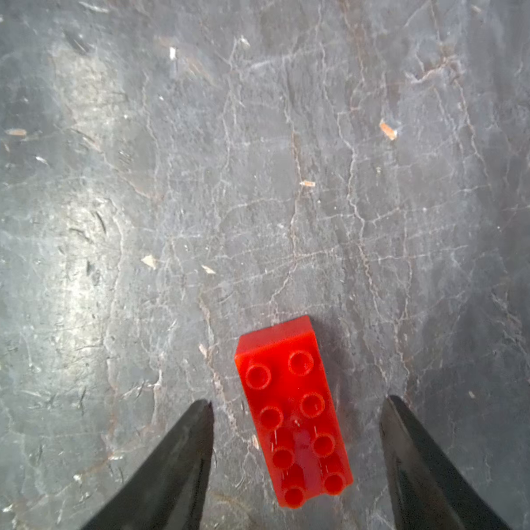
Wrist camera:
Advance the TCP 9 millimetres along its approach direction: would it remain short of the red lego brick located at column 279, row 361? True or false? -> True
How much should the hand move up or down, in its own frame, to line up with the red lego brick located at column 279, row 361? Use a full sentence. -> In the eye-in-hand camera, the up/down gap between the gripper's aim and the red lego brick located at column 279, row 361 is 5 millimetres up.
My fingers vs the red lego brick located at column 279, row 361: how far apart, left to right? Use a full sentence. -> The left/right displacement of the red lego brick located at column 279, row 361 relative to the tool tip is 7 millimetres left.
